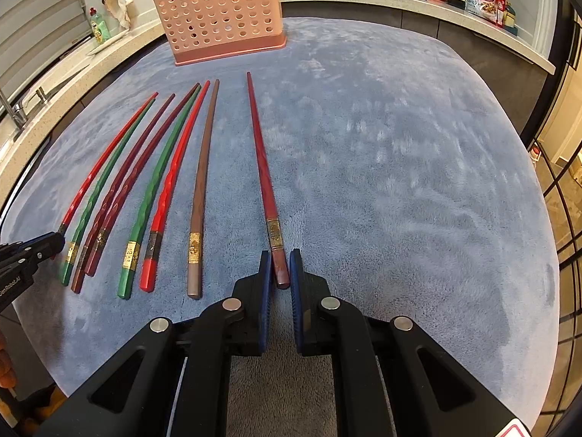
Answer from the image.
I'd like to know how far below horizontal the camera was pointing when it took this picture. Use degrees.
61

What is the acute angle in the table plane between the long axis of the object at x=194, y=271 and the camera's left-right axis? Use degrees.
85

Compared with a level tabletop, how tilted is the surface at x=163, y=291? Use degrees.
0

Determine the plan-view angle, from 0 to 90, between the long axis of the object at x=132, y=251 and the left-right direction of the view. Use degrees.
79

